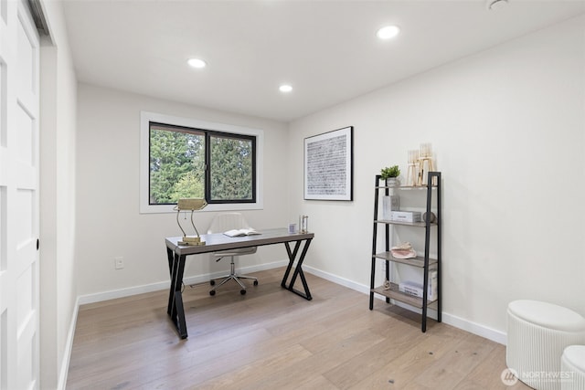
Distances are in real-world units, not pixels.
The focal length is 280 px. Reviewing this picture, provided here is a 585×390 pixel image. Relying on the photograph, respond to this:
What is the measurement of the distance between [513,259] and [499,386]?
886 mm

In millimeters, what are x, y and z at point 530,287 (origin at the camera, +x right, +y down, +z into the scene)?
(1715, 665, 2018)

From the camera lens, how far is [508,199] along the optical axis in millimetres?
2129

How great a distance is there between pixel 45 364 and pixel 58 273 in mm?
463

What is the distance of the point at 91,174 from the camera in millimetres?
2947

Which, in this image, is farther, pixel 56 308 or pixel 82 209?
pixel 82 209

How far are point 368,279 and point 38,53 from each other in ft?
10.8

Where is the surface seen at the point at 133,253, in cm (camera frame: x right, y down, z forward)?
(-181, 67, 320)

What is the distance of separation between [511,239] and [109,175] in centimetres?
380

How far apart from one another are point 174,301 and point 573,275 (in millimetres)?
3047

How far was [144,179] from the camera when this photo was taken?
324 cm

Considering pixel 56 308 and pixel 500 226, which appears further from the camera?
pixel 500 226

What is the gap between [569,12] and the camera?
70.7 inches

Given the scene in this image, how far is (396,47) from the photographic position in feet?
7.23

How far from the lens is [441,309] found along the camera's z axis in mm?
2539

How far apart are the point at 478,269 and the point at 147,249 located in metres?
3.37

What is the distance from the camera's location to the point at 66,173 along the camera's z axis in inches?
76.5

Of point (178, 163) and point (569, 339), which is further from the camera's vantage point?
point (178, 163)

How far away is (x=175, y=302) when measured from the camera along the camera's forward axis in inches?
92.3

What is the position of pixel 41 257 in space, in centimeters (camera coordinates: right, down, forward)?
(-132, 33, 148)

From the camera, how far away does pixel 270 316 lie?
8.76ft

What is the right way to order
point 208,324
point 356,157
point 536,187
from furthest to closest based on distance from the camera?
point 356,157 > point 208,324 > point 536,187

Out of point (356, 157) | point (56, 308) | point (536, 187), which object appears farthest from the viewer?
point (356, 157)
